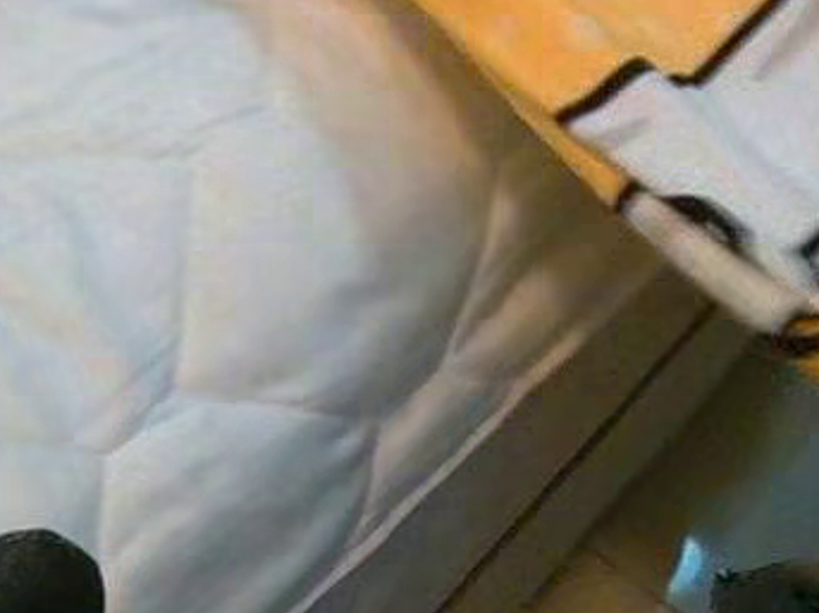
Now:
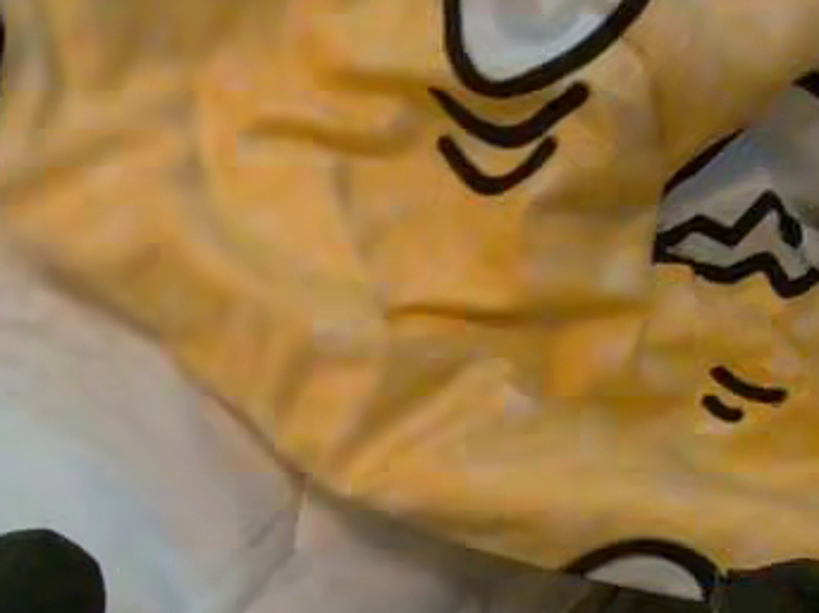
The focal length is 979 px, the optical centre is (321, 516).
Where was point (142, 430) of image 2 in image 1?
[40, 287]
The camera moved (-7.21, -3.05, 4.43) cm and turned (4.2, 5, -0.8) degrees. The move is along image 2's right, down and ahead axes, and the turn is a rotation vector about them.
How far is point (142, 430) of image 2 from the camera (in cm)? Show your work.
Match in image 1: (40, 287)
Lens distortion: small
With the camera's turn undone = (40, 287) rotated by (-4.2, -5, 0.8) degrees = (-47, 352)
Parallax in x = -47 − 142 = -189 px
Pixels from centre = -47 − 321 = -368 px
Depth = (focal length × move right − pixels from centre × move ahead) / parallax = (979 × (-7.21) − (-368) × 4.43) / (-189) = (-7058.59 − (-1630.24)) / (-189) = -5428.35 / (-189) = 28.7 cm
